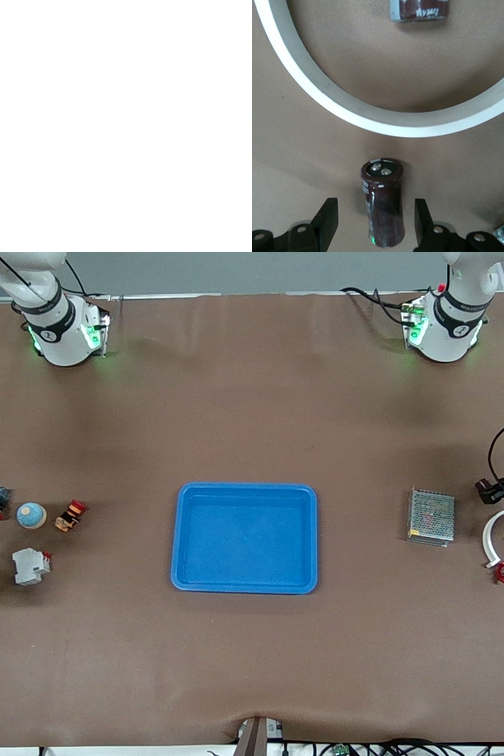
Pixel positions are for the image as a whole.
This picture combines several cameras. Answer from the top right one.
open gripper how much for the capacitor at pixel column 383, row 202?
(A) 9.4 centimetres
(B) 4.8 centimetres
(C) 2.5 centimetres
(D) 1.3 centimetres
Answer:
(C)
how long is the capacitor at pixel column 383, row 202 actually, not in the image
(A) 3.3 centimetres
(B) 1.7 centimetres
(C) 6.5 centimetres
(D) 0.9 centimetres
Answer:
(C)
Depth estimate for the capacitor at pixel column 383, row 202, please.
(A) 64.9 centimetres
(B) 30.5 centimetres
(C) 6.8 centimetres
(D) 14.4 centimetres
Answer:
(D)
